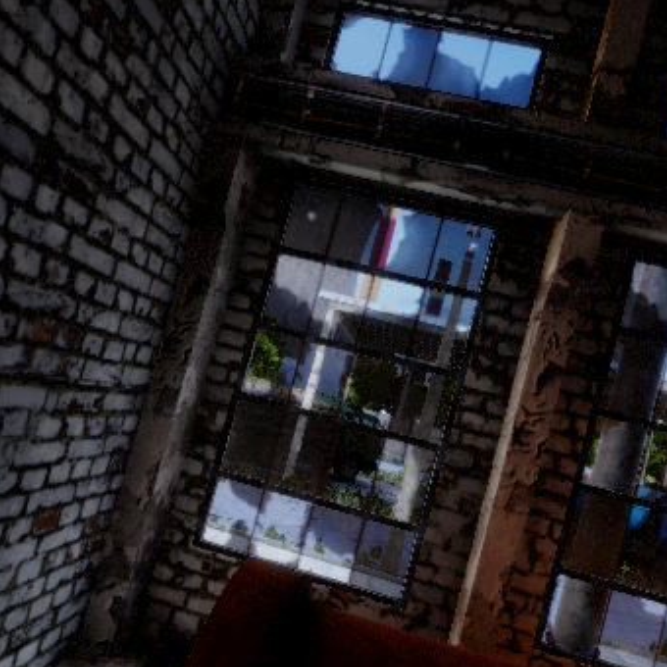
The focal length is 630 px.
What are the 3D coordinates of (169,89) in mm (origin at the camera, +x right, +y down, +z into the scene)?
(-1649, -2442, 6526)

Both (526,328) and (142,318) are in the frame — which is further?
(526,328)

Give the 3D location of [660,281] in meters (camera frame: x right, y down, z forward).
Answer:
(4.60, -0.71, 8.83)

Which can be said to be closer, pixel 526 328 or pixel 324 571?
pixel 526 328

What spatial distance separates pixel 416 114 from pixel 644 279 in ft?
13.7

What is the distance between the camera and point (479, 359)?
8009 mm

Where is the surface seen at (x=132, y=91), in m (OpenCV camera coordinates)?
(-1.82, -2.18, 5.86)

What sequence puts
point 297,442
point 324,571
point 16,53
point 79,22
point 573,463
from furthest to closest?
1. point 297,442
2. point 324,571
3. point 573,463
4. point 79,22
5. point 16,53

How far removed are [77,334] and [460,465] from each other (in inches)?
187

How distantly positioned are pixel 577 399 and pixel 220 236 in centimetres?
488

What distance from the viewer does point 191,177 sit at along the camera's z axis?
7486 millimetres

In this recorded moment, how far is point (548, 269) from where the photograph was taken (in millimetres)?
7567

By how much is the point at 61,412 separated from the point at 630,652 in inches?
583

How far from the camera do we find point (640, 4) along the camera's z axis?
7.84 metres

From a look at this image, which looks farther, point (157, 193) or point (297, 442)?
point (297, 442)

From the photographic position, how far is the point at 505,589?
6858mm

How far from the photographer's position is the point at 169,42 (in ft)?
20.7

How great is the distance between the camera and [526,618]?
7.53 meters

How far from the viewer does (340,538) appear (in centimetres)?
1885

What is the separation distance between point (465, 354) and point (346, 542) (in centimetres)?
1215

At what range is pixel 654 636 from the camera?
54.9 ft

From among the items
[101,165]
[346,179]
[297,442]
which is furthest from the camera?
[297,442]

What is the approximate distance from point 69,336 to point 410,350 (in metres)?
31.0
